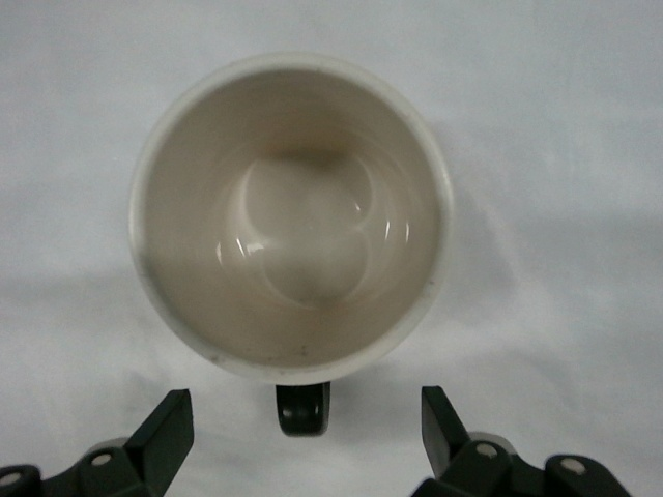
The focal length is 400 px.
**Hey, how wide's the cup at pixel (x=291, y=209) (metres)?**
Probably around 0.116 metres.

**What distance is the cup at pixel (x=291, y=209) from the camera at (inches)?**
Around 7.3 inches.

